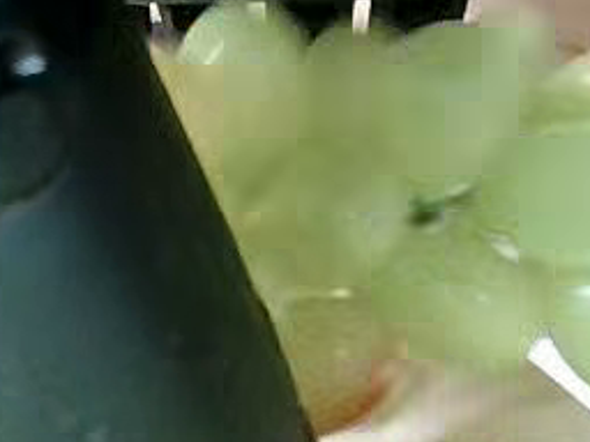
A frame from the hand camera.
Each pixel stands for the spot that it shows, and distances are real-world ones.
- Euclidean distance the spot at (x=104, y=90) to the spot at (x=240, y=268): 25 mm.
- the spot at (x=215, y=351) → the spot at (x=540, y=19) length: 85 mm.
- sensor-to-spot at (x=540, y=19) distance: 118 mm.
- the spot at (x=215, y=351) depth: 65 mm.
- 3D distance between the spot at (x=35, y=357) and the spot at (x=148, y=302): 10 mm.
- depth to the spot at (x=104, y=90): 54 mm.
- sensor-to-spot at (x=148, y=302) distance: 59 mm.
